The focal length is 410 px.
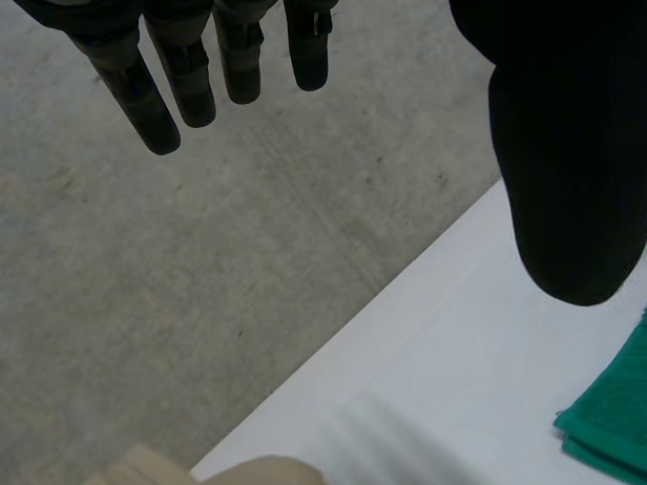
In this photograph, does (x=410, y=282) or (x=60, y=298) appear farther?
(x=410, y=282)

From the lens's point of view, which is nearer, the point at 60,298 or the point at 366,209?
the point at 60,298

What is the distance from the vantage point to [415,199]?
0.686 meters

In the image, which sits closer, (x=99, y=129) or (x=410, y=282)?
(x=99, y=129)

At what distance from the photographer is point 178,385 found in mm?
570

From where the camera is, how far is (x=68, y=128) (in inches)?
20.26

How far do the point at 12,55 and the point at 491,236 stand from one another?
25.81 inches

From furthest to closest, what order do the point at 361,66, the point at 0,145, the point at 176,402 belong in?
the point at 361,66
the point at 176,402
the point at 0,145

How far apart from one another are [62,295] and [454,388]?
18.88 inches

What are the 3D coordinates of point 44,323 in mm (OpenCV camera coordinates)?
(-351, 103, 513)

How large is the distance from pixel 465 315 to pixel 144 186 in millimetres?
438

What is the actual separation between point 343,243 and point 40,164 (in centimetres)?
41.9

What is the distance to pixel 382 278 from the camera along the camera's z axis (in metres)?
0.671

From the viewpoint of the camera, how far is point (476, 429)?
1.114 ft

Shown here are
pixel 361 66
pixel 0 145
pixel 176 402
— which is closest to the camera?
pixel 0 145

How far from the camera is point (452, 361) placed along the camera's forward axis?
16.57 inches

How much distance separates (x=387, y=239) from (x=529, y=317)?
291 mm

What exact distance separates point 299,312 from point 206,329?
0.455 ft

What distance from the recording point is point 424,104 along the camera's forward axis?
2.263ft

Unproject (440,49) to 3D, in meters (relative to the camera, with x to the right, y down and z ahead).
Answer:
(0.199, -0.327, 0.700)

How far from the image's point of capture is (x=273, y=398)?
0.567 m

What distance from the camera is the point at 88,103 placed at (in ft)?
1.711

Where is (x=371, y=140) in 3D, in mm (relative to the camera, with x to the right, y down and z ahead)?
(76, -163, 659)
